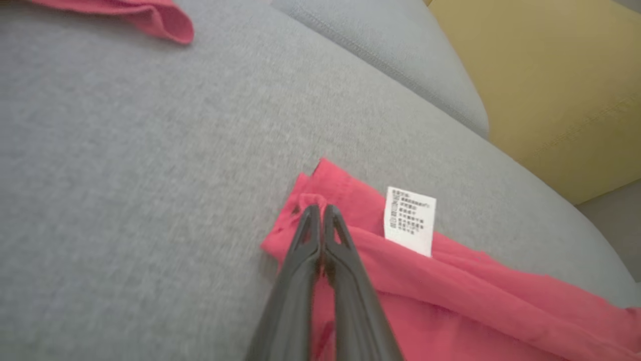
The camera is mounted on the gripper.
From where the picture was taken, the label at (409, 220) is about 0.125 meters away.
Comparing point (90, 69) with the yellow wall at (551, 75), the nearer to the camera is point (90, 69).
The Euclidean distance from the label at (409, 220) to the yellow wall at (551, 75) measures 0.701 meters.
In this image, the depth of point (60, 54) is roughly 0.109 meters.
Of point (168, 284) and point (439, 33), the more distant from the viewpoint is point (439, 33).
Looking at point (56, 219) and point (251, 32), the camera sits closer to point (56, 219).
